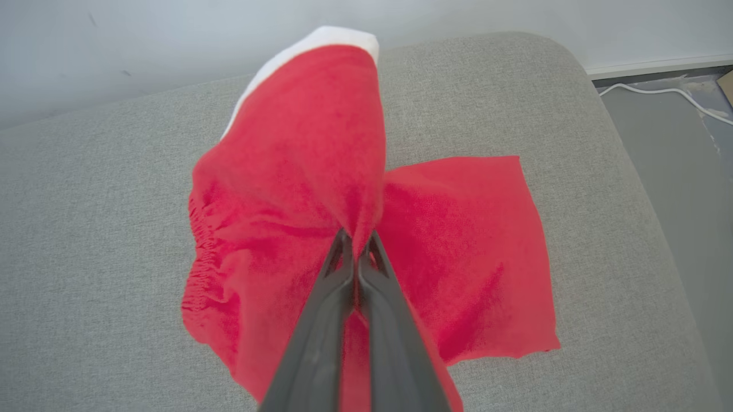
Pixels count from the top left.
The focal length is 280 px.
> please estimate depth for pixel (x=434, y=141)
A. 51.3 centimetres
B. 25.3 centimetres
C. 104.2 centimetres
B.
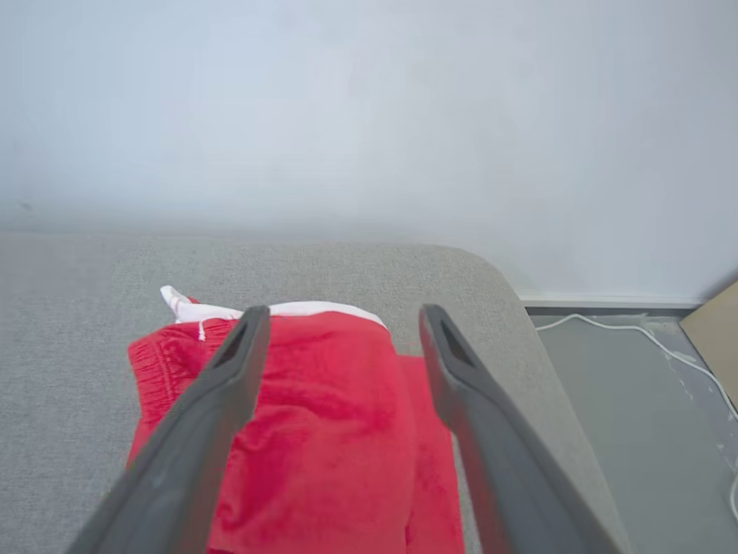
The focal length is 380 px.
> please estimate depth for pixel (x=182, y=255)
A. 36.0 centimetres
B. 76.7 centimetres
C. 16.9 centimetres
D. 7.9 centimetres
A.
